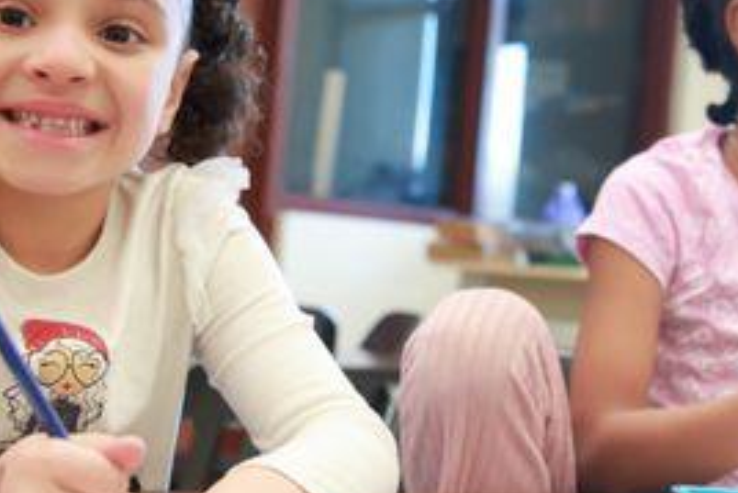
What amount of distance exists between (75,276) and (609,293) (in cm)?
60

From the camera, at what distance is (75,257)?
1205mm

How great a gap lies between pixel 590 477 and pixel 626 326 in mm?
159

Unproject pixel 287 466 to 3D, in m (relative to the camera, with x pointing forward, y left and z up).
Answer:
(0.95, 0.05, -0.14)

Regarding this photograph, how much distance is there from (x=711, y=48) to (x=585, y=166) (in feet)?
12.4

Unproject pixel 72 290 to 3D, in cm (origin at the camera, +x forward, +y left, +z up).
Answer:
(117, 23, -3)

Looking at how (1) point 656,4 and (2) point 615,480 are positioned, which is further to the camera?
(1) point 656,4

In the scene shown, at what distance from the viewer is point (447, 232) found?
16.4 feet

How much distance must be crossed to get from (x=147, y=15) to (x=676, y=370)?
2.53 feet

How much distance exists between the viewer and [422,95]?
528 cm

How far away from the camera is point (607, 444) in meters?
1.43

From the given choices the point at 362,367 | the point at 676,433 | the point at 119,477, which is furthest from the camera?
the point at 362,367

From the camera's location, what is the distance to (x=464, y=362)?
135 cm

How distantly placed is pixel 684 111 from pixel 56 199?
4.72m

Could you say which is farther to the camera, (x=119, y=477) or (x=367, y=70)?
(x=367, y=70)

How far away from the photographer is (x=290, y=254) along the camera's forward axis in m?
4.73

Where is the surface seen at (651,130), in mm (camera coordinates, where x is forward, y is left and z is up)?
(5703, -1037, 425)

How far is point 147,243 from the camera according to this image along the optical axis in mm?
1227

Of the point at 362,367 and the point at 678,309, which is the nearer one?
the point at 678,309

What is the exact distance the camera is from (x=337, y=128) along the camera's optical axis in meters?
5.09

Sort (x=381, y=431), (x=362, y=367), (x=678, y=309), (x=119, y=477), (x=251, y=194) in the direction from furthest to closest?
(x=251, y=194) > (x=362, y=367) > (x=678, y=309) > (x=381, y=431) > (x=119, y=477)

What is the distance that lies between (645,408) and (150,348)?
526 millimetres

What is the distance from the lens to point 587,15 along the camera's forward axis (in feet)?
18.3
